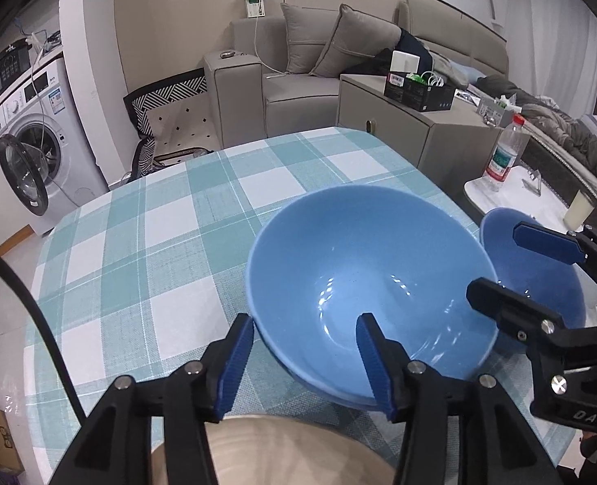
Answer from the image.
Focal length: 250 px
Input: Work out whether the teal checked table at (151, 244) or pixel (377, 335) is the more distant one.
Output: teal checked table at (151, 244)
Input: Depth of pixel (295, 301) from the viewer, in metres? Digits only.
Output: 0.173
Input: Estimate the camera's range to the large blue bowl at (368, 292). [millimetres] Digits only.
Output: 201
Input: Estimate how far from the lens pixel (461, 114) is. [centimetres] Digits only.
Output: 53.5
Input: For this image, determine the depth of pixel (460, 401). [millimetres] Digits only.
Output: 57
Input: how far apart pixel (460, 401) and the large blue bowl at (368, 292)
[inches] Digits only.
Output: 5.7
